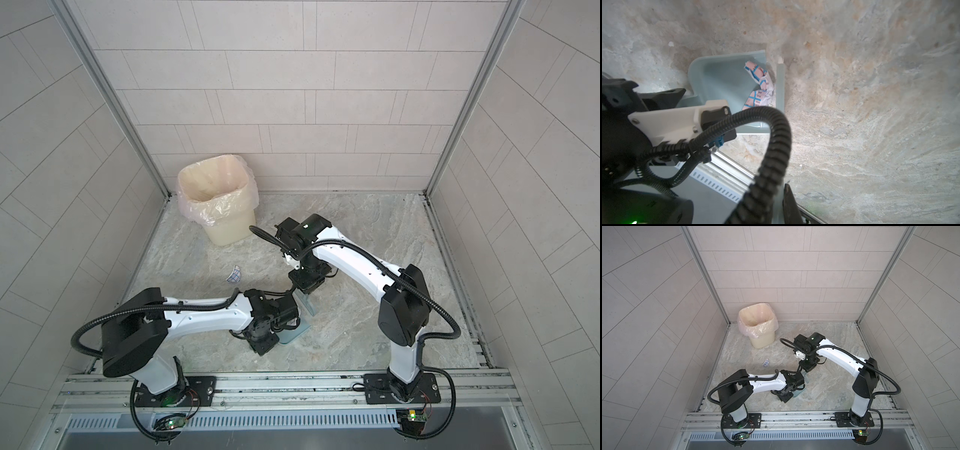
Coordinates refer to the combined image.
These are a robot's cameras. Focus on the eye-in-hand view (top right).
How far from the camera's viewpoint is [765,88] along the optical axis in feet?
0.640

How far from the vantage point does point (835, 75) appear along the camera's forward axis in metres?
0.183

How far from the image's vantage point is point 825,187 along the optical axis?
0.297 metres

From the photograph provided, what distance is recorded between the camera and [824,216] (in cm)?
35.5

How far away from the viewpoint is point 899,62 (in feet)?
0.545

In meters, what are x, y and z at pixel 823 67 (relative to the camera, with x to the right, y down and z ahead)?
(0.070, -0.072, 0.180)

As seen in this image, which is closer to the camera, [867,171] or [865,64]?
[865,64]

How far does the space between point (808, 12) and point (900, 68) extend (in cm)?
14.2

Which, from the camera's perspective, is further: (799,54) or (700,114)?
(799,54)

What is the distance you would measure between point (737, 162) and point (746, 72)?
0.633ft

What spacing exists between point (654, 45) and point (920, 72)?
15.12 inches

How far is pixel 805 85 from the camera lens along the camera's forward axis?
0.639 feet

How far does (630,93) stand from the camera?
0.402 ft

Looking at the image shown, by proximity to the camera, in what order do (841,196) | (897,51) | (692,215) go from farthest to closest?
(841,196)
(897,51)
(692,215)

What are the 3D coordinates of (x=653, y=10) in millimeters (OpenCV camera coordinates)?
(-165, -142, 173)

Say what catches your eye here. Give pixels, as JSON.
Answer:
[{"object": "brush", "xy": [780, 85]}]

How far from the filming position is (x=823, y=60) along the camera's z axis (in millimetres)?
176

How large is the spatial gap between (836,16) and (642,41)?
282mm
